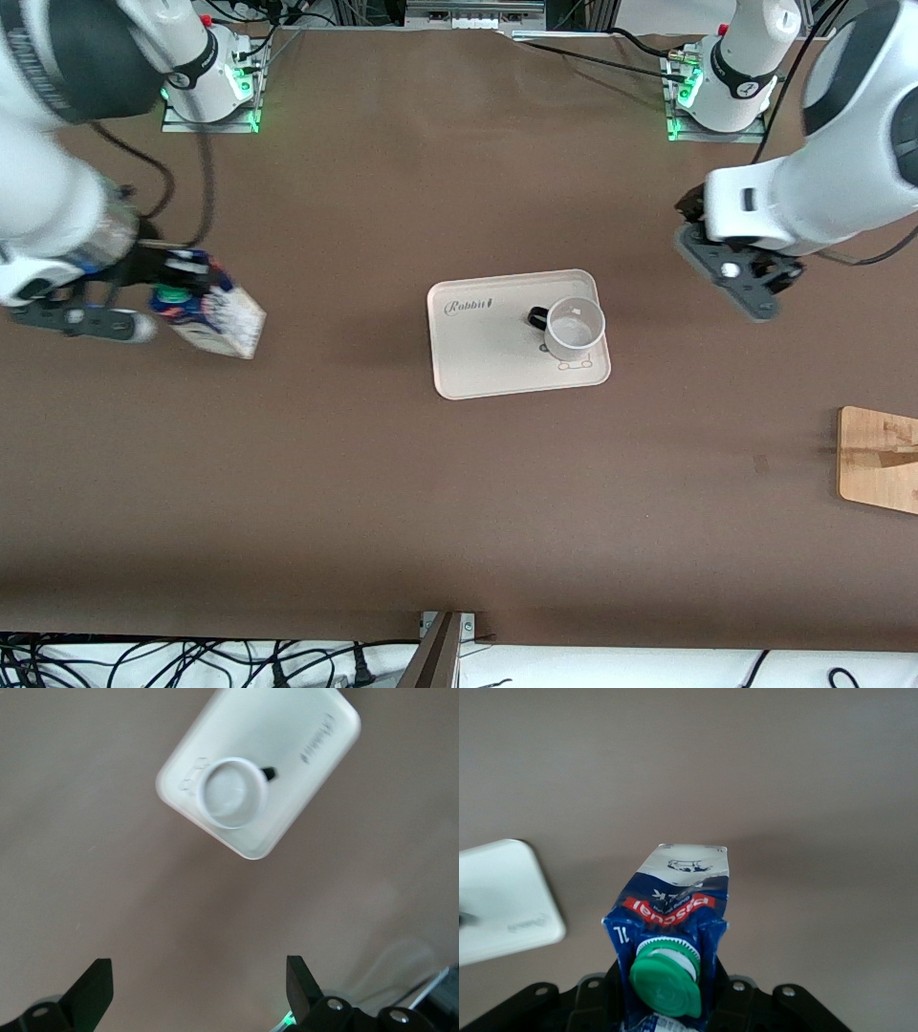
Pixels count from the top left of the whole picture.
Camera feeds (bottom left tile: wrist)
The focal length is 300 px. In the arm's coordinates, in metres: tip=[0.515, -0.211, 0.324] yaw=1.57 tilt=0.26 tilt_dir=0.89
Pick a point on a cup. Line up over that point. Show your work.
Cup: pixel (235, 793)
Going straight down, the gripper lands at: (170, 841)
Gap right in the picture: about 0.109 m
Gap up in the picture: about 0.075 m
Picture right, in the arm's axes = (cos(yaw), sin(yaw)) = (cos(1.57), sin(1.57)) = (0.001, 1.000)
Picture up, in the arm's axes = (-sin(yaw), cos(yaw)) = (-1.000, 0.001)
Move = gap right * picture right + gap up * picture up = 0.109 * (0.001, 1.000) + 0.075 * (-1.000, 0.001) = (-0.075, 0.109) m
New position = tip + move = (0.515, -0.211) + (-0.075, 0.109) = (0.440, -0.102) m
Length of the move = sqrt((-0.075)^2 + 0.109^2) = 0.132 m
Already lined up (within 0.02 m)? 0.132 >= 0.02, so no
